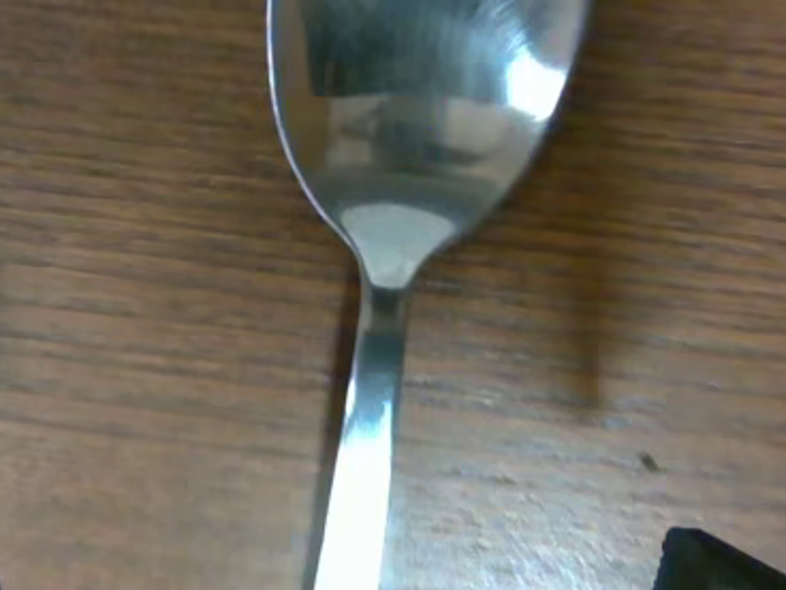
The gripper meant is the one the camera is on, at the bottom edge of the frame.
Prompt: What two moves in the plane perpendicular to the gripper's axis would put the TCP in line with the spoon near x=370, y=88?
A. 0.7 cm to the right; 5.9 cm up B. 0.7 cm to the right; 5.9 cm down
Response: A. 0.7 cm to the right; 5.9 cm up

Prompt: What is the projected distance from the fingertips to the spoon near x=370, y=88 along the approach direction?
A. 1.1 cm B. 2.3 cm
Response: B. 2.3 cm

